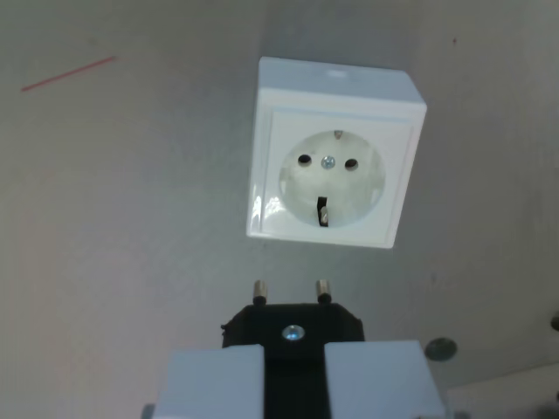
How much extra depth does the point at (468, 285) have over the point at (106, 80)?
52mm
How much extra depth does the point at (58, 196) have over the point at (77, 27)?
35mm
distance camera the point at (177, 188)
253mm
The point at (177, 188) and the point at (119, 83): distance?
54mm
